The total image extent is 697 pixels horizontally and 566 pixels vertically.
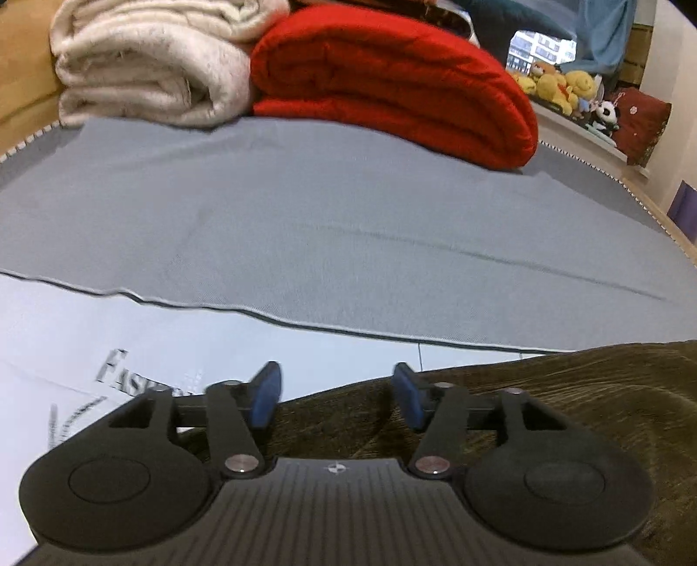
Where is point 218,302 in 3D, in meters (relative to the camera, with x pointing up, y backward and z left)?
(-0.008, -0.234, 0.091)

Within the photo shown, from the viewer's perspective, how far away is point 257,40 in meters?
0.457

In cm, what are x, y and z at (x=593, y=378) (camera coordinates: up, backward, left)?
(-7.3, -20.6, -21.7)

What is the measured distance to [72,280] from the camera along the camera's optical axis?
0.715 ft

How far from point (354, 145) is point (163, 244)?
0.351 m

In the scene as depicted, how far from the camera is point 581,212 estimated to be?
52.5 cm

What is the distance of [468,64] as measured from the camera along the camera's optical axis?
41.6 cm

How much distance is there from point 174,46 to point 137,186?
31.0 centimetres

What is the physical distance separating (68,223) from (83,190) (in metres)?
0.081

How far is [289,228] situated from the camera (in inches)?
12.25

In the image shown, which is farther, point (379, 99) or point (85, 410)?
point (379, 99)

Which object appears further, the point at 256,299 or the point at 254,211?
the point at 254,211

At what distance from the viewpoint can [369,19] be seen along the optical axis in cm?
40.6

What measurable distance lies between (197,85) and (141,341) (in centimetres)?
49.6

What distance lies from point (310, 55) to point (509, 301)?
48.8 cm

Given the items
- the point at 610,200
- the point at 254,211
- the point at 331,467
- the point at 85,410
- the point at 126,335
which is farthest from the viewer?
the point at 610,200

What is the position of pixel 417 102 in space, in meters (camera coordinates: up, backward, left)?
(0.338, -0.496, -0.140)

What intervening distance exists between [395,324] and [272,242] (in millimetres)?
134

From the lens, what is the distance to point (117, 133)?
1.516 ft

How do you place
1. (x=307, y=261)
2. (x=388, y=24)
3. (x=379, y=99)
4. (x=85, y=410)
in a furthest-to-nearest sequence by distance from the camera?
(x=379, y=99), (x=388, y=24), (x=307, y=261), (x=85, y=410)

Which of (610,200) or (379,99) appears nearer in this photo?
(379,99)

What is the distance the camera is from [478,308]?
0.896ft

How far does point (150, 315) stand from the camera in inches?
8.36
